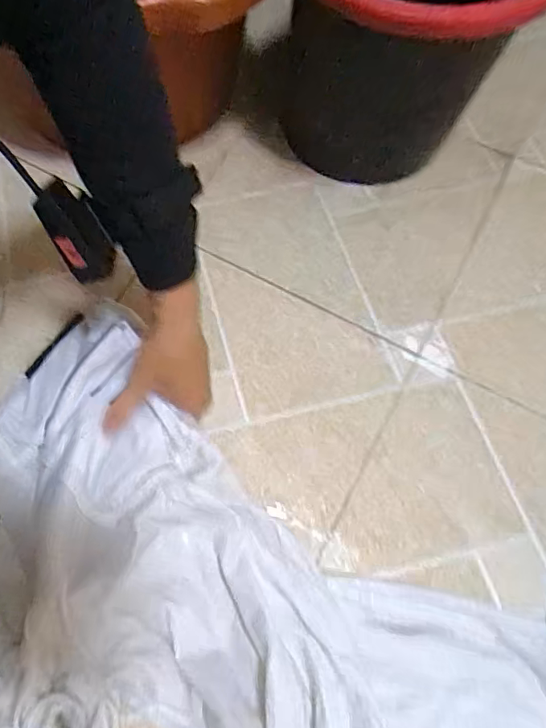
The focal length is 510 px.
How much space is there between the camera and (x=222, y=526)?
411 millimetres

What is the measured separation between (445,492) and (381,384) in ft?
0.370

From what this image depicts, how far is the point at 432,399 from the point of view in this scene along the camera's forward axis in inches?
20.79

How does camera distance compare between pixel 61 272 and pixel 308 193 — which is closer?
pixel 61 272

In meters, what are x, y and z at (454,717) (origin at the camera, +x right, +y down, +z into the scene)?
(0.129, 0.264, 0.415)

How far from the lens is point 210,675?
1.258ft

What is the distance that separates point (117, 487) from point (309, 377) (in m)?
0.220

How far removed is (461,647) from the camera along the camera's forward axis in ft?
1.423

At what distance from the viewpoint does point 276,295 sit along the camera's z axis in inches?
21.83

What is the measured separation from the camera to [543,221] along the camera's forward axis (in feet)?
2.040

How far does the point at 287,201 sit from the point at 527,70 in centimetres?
35.2

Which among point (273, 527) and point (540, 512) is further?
point (540, 512)

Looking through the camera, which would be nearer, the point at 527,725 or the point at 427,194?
the point at 527,725

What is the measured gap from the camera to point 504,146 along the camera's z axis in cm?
65.0

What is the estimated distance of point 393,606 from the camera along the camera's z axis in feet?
1.457

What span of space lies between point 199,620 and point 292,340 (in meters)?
0.276

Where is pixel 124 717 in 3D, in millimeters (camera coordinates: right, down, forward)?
(-120, 278, 387)

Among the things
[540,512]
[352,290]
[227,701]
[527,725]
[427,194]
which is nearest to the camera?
[227,701]

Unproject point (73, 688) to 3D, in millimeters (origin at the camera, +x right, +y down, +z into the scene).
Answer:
(-145, 232, 345)

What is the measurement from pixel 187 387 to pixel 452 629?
0.940 ft

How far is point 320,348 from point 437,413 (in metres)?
0.126

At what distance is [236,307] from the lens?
1.784 feet

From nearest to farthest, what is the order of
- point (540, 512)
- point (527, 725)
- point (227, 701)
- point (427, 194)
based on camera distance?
point (227, 701) < point (527, 725) < point (540, 512) < point (427, 194)
